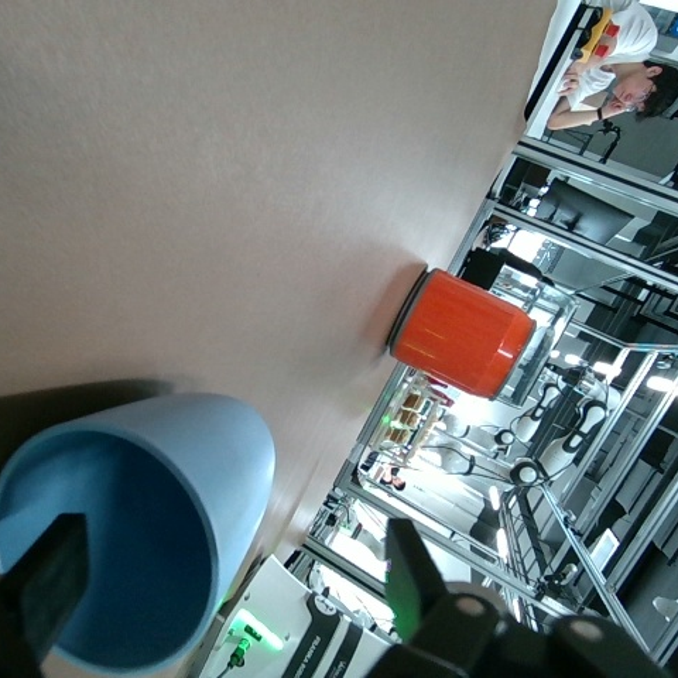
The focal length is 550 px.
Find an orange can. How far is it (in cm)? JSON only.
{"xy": [456, 332], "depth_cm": 93.7}
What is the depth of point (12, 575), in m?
0.120
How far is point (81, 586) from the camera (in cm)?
15.0
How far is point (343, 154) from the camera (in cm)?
31.5
